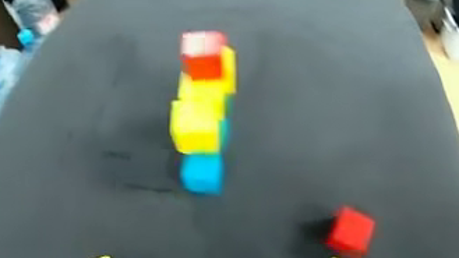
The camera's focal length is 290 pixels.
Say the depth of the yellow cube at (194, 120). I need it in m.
0.217

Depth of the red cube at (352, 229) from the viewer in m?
0.223

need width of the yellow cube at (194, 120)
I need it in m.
0.035

